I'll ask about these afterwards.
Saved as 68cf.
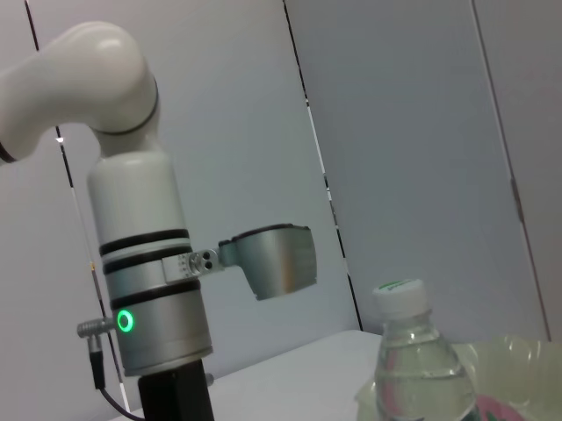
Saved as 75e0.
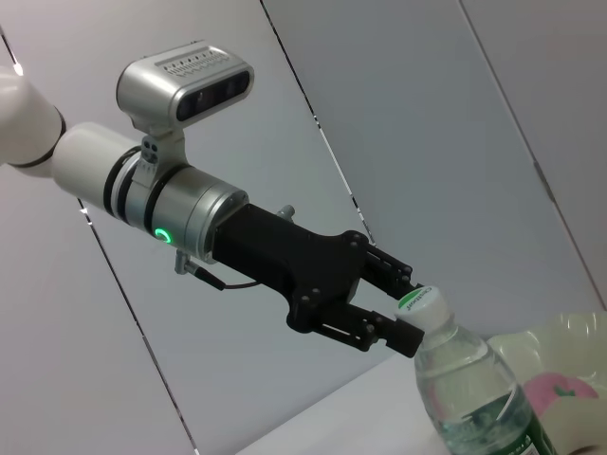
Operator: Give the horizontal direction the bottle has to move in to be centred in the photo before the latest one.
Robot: Left
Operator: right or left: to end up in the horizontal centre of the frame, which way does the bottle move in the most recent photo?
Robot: Left
